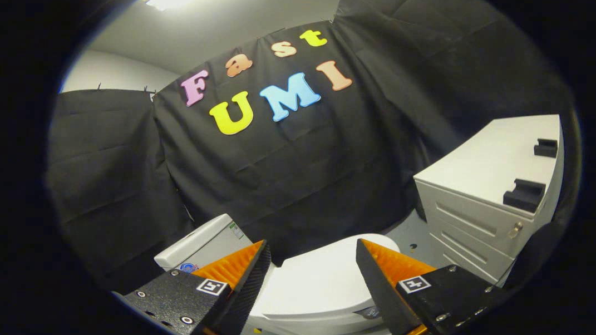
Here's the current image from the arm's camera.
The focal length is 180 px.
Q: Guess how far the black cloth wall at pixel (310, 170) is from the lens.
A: 108.9cm
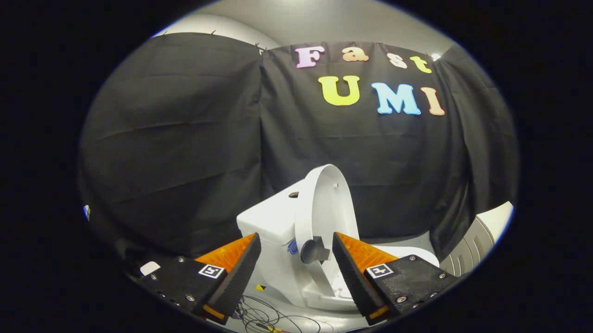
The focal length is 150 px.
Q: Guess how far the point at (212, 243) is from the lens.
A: 74.8cm
